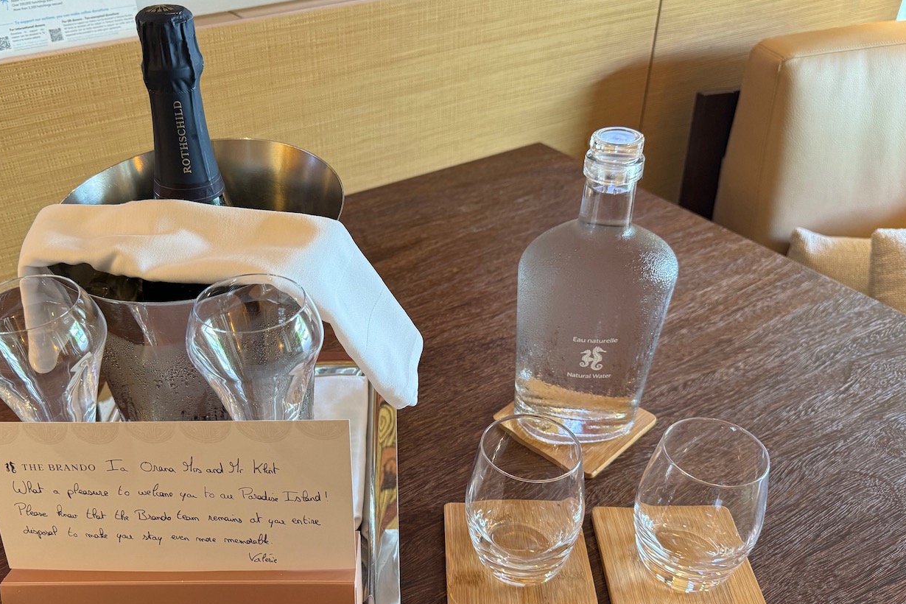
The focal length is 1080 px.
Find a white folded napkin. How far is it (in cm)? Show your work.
Pixel: (233, 256)
Endpoints: (41, 210), (419, 333)
Size in pixels = sqrt((419 - 41)**2 + (333 - 210)**2) = 398 px
Physical size ~ 24.4 cm
Depth = focal length * physical size / size in pixels = 1080 * 24.4 / 398 = 66.2 cm
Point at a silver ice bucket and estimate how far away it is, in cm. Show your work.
Pixel: (163, 325)
Endpoints: (118, 406), (267, 141)
Size in pixels = sqrt((267 - 118)**2 + (406 - 141)**2) = 304 px
Physical size ~ 19.2 cm
Depth = focal length * physical size / size in pixels = 1080 * 19.2 / 304 = 68.2 cm
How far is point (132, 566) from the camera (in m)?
0.631
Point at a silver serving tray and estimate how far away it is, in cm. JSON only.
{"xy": [370, 532], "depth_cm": 71.9}
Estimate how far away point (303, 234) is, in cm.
65.4
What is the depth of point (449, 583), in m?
0.686
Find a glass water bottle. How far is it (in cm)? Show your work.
Pixel: (593, 302)
Endpoints: (580, 439), (622, 127)
Size in pixels = sqrt((622 - 580)**2 + (439 - 127)**2) = 315 px
Physical size ~ 22.2 cm
Depth = focal length * physical size / size in pixels = 1080 * 22.2 / 315 = 76.1 cm
